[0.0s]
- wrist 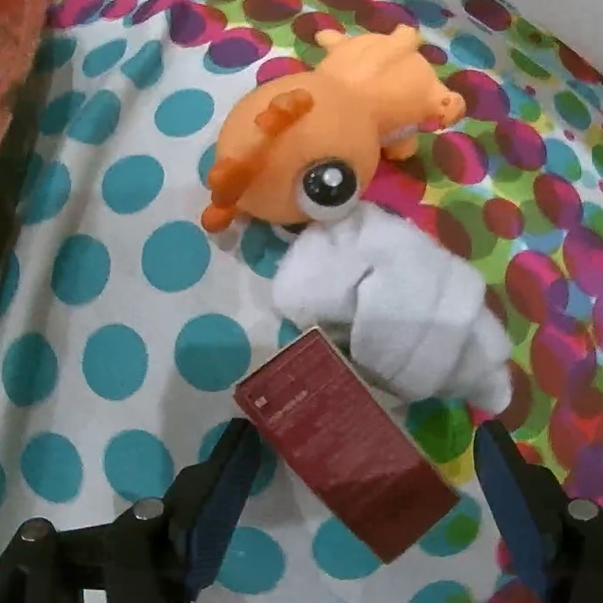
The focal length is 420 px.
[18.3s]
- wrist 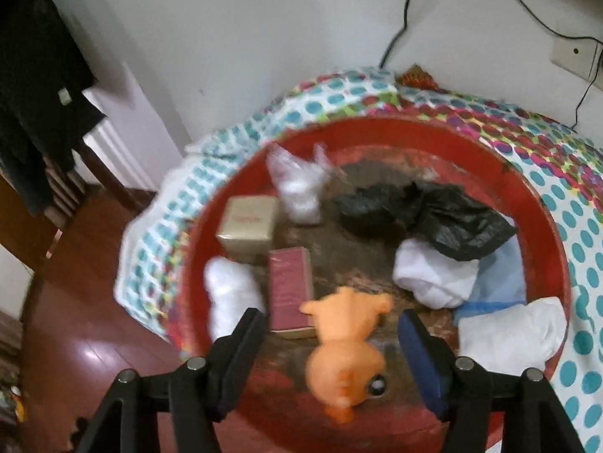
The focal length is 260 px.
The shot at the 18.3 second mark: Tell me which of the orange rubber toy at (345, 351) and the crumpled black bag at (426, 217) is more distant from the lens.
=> The crumpled black bag.
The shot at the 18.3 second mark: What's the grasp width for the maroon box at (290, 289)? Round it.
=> 3 cm.
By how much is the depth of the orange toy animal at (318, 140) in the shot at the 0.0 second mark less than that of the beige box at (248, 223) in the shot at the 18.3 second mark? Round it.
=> 10 cm.
